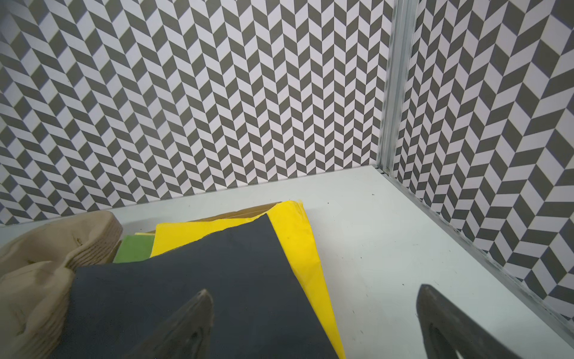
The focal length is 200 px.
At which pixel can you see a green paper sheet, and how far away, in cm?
(137, 248), 23.4 cm

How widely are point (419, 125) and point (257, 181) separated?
385 millimetres

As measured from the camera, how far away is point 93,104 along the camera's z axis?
0.363m

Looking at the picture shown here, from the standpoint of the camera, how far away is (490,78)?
0.952ft

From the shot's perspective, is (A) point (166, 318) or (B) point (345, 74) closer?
(A) point (166, 318)

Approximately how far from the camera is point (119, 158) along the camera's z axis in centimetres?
40.9

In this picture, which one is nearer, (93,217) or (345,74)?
(93,217)

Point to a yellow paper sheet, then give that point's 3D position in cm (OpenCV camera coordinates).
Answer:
[298,236], at (-0.7, 5.5, 23.8)

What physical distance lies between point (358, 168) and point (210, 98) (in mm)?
359

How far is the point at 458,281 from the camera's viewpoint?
0.779 ft

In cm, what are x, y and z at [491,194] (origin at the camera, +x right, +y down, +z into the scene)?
(28.5, 1.0, 30.9)

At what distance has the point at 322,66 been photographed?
0.430 meters

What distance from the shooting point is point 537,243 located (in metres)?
0.260

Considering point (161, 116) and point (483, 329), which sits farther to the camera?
point (161, 116)

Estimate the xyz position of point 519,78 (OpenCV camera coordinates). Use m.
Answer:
(0.272, -0.131, 0.256)

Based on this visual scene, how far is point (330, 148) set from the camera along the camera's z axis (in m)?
0.514

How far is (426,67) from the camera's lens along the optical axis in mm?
396

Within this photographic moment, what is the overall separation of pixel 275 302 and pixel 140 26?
453 mm

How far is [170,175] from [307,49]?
38.6cm
